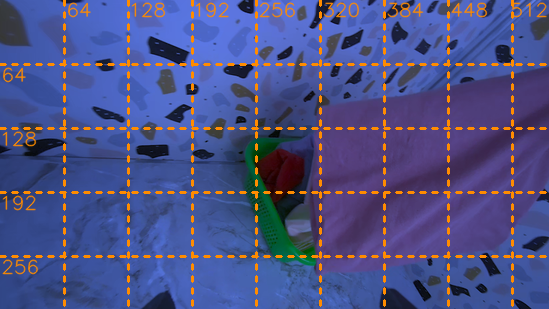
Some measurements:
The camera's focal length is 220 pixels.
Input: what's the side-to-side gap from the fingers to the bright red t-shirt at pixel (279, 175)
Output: 0.7 cm to the right.
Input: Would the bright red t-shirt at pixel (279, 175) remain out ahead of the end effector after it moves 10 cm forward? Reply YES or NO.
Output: YES.
